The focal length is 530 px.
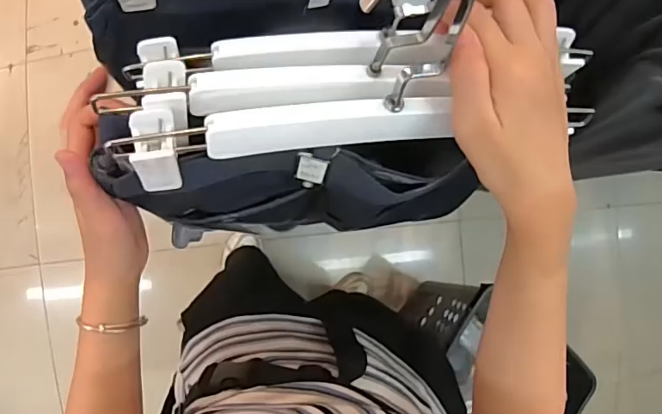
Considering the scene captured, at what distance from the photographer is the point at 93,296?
12.97 inches

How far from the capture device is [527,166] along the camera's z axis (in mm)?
268

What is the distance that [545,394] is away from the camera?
329 millimetres

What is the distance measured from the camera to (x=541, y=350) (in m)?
0.32

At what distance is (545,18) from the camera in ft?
0.88

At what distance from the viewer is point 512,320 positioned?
0.32 m

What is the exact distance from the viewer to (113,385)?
0.35 meters
